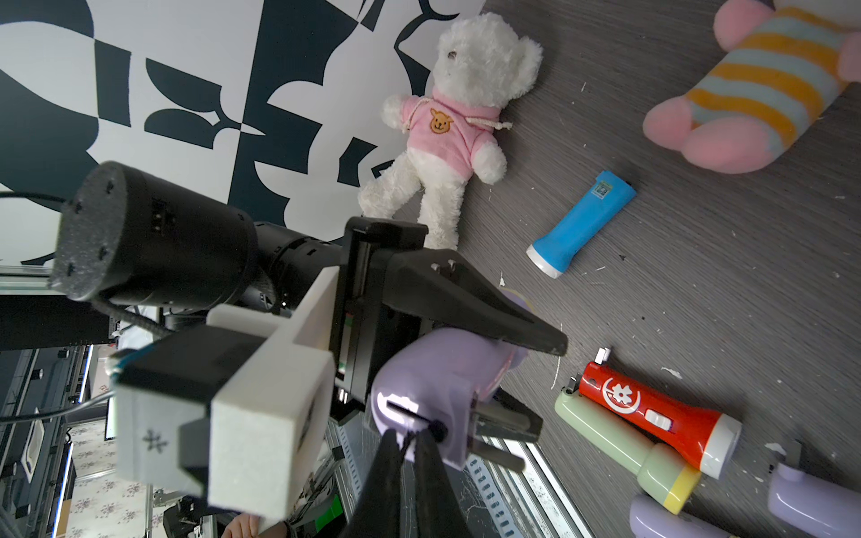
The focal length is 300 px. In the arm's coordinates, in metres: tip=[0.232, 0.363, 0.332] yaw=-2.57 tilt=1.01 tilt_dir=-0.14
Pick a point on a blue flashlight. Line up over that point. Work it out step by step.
Blue flashlight: at (551, 253)
Spot straight below the gripper: (416, 443)
Error right in the picture: about -0.087 m, ignoring height (the point only appears right of the landing spot because of the viewpoint)
Error up in the picture: about 0.102 m
Picture right, in the arm's axes = (cos(yaw), sin(yaw)) = (cos(-2.57), sin(-2.57)) = (-0.841, -0.541)
Picture up, in the arm's axes = (-sin(yaw), cos(yaw)) = (0.541, -0.841)
Move = error right * picture right + error up * picture up = -0.087 * (-0.841, -0.541) + 0.102 * (0.541, -0.841) = (0.128, -0.039) m
New position = tip + move = (0.232, 0.363) + (0.128, -0.039) = (0.360, 0.324) m
Distance to move = sqrt(0.128^2 + (-0.039)^2) = 0.134 m
Lined up to begin with (within 0.02 m)? 0.134 >= 0.02, so no
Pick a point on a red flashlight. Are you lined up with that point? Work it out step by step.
Red flashlight: at (701, 432)
Spot straight below the gripper: (416, 443)
Error right in the picture: about 0.026 m
Error up in the picture: about -0.050 m, ignoring height (the point only appears above the landing spot because of the viewpoint)
Picture right, in the arm's axes = (cos(yaw), sin(yaw)) = (cos(-2.57), sin(-2.57)) = (-0.841, -0.541)
Picture up, in the arm's axes = (-sin(yaw), cos(yaw)) = (0.541, -0.841)
Move = error right * picture right + error up * picture up = 0.026 * (-0.841, -0.541) + (-0.050) * (0.541, -0.841) = (-0.049, 0.028) m
New position = tip + move = (0.232, 0.363) + (-0.049, 0.028) = (0.183, 0.391) m
Distance to move = sqrt((-0.049)^2 + 0.028^2) = 0.056 m
Lined up (within 0.02 m)? 0.056 >= 0.02, so no
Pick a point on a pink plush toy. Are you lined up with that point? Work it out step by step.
Pink plush toy: at (772, 83)
Spot straight below the gripper: (416, 443)
Error right in the picture: about 0.085 m
Error up in the picture: about 0.184 m
Picture right, in the arm's axes = (cos(yaw), sin(yaw)) = (cos(-2.57), sin(-2.57)) = (-0.841, -0.541)
Picture up, in the arm's axes = (-sin(yaw), cos(yaw)) = (0.541, -0.841)
Move = error right * picture right + error up * picture up = 0.085 * (-0.841, -0.541) + 0.184 * (0.541, -0.841) = (0.028, -0.201) m
New position = tip + move = (0.232, 0.363) + (0.028, -0.201) = (0.260, 0.162) m
Distance to move = sqrt(0.028^2 + (-0.201)^2) = 0.203 m
Lined up (within 0.02 m)? 0.203 >= 0.02, so no
